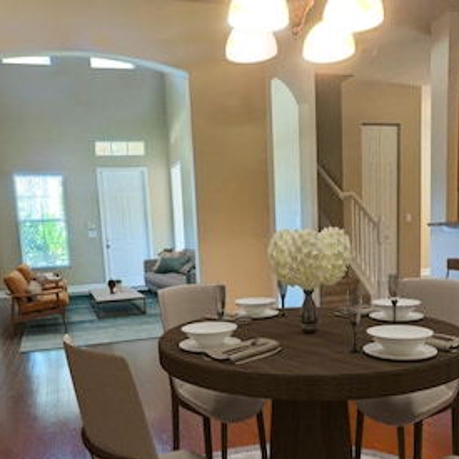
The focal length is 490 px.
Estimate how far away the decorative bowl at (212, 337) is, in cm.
157.6
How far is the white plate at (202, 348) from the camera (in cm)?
163.7
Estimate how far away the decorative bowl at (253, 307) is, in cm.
216.8
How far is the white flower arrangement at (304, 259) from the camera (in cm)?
173.9
